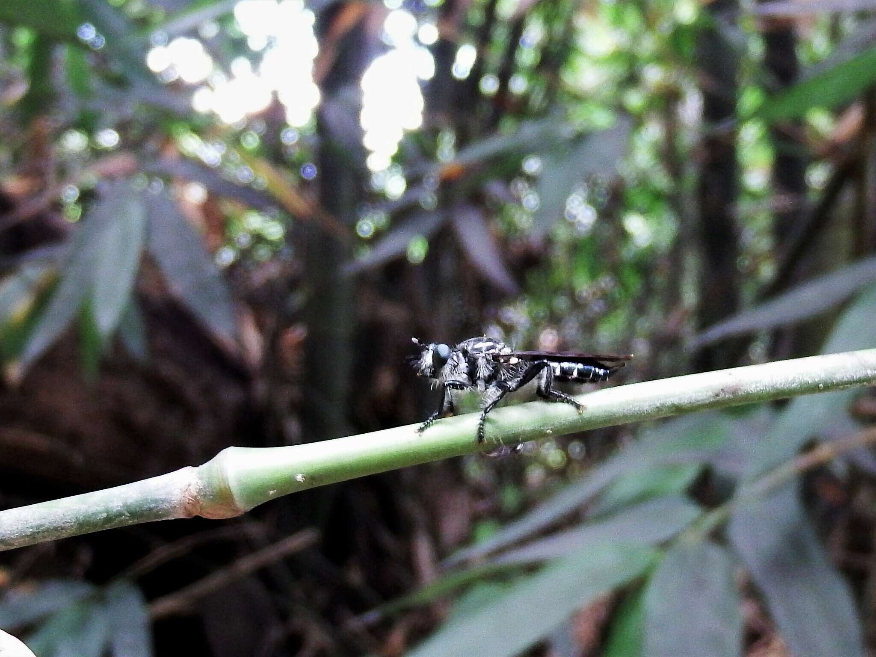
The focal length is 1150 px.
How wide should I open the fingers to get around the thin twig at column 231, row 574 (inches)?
0.2 in.

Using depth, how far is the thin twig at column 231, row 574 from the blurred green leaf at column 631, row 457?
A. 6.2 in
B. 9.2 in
A. 6.2 in

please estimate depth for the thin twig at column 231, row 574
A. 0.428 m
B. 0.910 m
A. 0.428 m

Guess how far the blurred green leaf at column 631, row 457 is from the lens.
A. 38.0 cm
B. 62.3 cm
A. 38.0 cm

